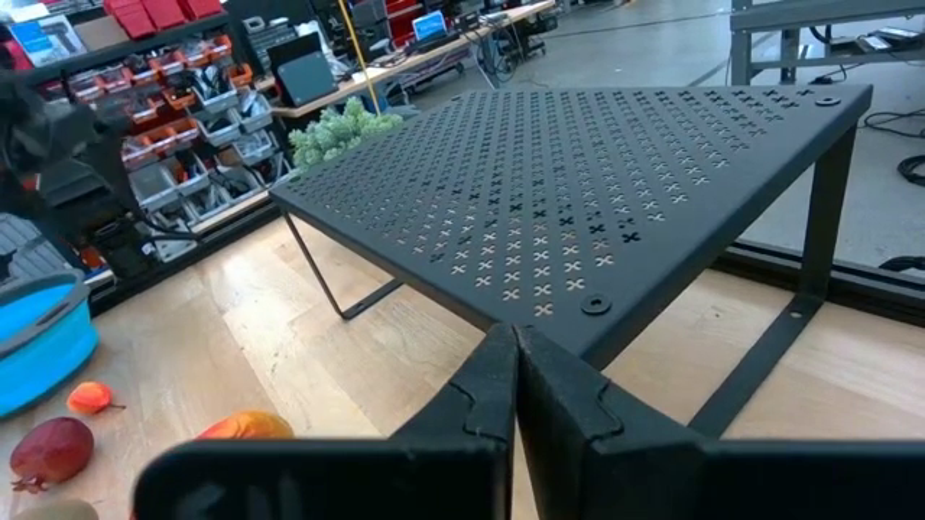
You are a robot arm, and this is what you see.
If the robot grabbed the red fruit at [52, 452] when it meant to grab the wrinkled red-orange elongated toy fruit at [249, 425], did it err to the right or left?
left
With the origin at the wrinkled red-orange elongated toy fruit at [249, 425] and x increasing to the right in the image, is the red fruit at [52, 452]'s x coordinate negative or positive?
negative
